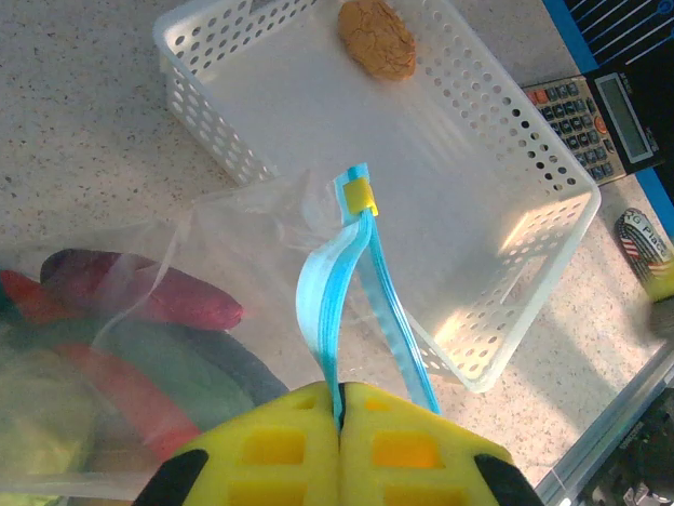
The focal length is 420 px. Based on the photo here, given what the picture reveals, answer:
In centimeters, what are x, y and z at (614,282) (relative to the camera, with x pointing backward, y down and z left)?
(-51.5, 3.6, -34.1)

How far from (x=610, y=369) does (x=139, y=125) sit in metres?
0.544

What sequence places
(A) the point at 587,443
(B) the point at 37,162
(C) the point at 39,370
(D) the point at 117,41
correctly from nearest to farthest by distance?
(C) the point at 39,370 → (B) the point at 37,162 → (D) the point at 117,41 → (A) the point at 587,443

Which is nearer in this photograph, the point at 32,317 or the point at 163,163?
the point at 32,317

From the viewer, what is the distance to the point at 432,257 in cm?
41.0

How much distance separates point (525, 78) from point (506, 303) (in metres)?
0.330

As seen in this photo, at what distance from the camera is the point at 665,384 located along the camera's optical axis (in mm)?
510

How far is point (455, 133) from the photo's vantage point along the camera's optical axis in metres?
0.456

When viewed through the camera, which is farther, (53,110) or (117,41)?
(117,41)

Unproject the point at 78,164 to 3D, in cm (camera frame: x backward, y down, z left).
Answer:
(-30.3, -6.4, 18.9)

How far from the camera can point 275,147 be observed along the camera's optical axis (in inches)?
14.45

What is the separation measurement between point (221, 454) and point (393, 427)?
0.028 meters

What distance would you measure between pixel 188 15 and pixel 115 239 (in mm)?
163

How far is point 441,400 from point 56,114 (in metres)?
0.390

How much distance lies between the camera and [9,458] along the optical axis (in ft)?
0.692

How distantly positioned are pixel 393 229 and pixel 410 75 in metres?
0.154

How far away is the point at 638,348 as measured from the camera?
0.506 meters

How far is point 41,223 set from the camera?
28.6 centimetres

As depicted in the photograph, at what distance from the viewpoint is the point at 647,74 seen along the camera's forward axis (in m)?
0.581

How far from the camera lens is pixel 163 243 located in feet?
1.031

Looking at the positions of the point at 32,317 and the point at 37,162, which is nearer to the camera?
the point at 32,317

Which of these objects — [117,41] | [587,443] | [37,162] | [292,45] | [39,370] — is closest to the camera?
[39,370]

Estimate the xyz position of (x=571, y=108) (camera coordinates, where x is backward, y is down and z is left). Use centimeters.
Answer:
(-52.1, -18.0, -29.3)
